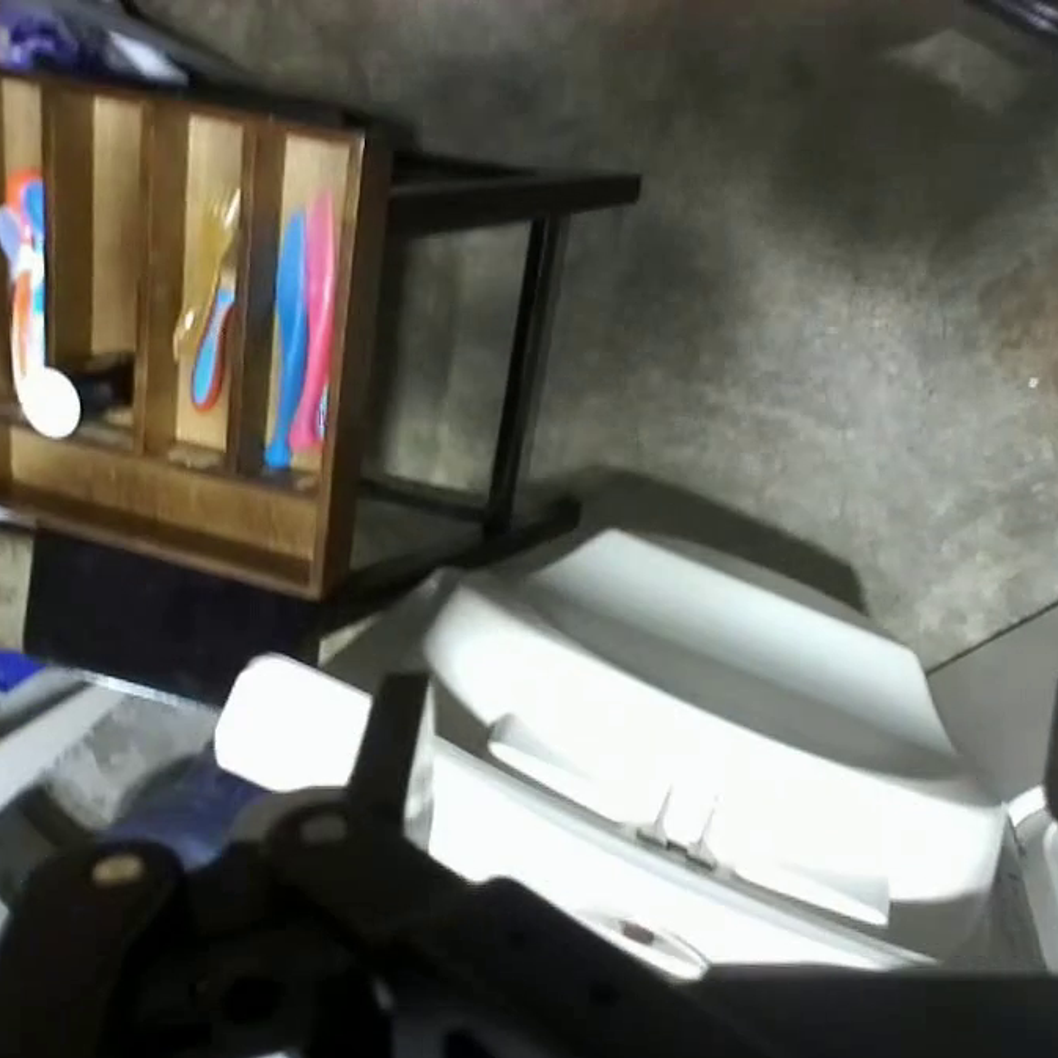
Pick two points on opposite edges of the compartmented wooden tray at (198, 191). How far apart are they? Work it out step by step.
True span ≈ 30.8 cm
Edge pixels: (128, 548), (173, 94)
Apparent span = √((173 − 128)² + (548 − 94)²) = 456 px
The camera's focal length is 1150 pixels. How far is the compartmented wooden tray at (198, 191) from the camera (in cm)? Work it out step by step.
Distance = focal length × true span / apparent span = 1150 × 30.8 / 456 = 77.7 cm
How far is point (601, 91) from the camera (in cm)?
139.7
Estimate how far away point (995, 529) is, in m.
1.453
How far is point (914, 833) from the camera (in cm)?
66.8
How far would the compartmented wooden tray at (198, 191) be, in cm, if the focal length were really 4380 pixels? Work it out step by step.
Distance = focal length × true span / apparent span = 4380 × 30.8 / 456 = 295.8 cm
